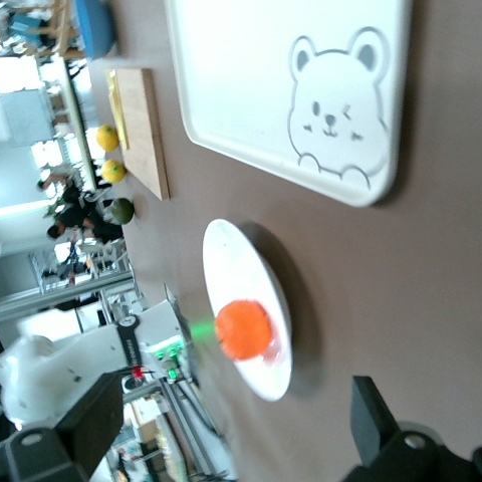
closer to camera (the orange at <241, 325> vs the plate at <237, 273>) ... orange
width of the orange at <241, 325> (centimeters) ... 6.1
